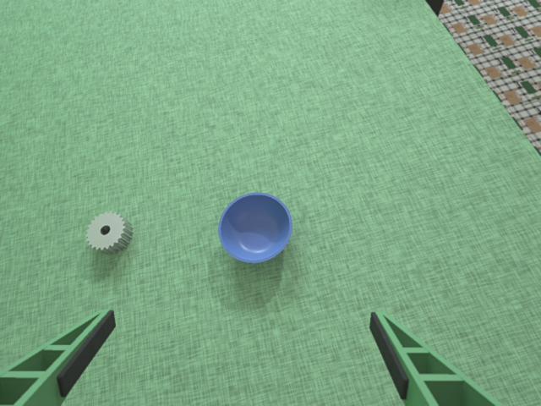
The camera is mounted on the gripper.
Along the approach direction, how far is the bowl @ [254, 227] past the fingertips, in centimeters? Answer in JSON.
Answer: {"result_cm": 25.1}
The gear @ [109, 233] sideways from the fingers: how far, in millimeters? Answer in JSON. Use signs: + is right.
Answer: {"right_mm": -175}
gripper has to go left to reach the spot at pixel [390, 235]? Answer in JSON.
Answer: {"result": false}
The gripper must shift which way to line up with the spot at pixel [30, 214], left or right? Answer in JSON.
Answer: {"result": "left"}
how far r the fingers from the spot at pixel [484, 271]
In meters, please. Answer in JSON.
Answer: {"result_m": 0.313}
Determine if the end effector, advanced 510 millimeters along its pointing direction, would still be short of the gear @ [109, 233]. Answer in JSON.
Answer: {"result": false}
